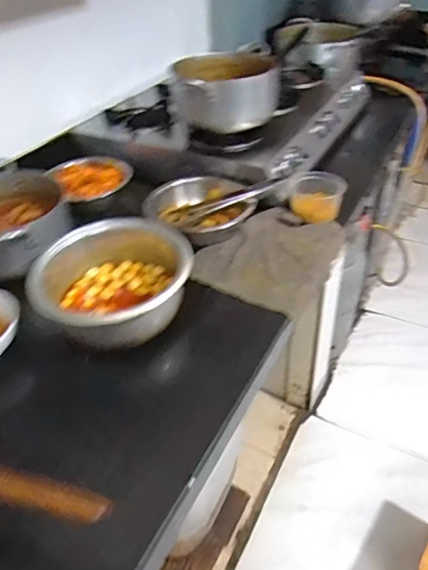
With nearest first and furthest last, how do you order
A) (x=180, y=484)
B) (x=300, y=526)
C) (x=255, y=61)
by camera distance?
(x=180, y=484) → (x=255, y=61) → (x=300, y=526)

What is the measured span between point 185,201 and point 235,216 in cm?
12.6

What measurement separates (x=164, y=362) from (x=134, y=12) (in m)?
1.15

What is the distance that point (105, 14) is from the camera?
1.43m

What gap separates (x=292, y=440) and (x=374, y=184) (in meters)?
1.01

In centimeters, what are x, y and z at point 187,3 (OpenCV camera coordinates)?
(-8.9, -94.2, 153.4)

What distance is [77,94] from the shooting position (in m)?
1.54

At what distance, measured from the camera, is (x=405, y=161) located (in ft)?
5.94

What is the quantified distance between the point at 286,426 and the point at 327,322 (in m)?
0.38

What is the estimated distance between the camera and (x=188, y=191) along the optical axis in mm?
1124

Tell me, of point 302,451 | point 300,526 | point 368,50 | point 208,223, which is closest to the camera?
point 208,223

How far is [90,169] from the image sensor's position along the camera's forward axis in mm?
1202

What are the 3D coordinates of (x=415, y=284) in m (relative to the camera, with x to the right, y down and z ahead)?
(0.880, -0.001, 2.018)

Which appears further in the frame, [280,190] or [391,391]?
[391,391]

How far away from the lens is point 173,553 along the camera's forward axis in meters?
1.23

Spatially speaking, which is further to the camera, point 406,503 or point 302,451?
point 302,451

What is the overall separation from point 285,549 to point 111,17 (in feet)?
5.48

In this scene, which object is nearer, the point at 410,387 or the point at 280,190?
the point at 280,190

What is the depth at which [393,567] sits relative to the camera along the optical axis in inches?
46.60

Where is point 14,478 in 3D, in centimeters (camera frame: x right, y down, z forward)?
(-21.2, 20.6, 49.6)

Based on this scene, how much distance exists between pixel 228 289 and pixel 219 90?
18.19 inches

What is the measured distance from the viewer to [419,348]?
71.46 inches

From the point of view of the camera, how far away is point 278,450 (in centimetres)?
150.6
